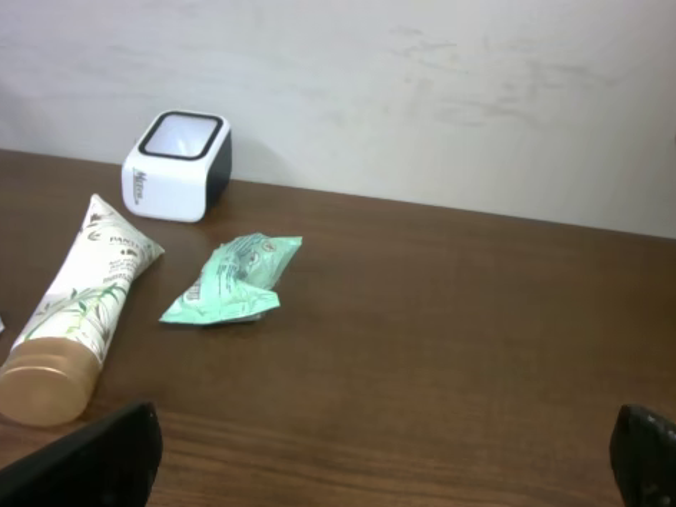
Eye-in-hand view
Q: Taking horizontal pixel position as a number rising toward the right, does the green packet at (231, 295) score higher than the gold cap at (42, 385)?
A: yes
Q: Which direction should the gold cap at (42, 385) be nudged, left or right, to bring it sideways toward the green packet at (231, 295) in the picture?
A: right
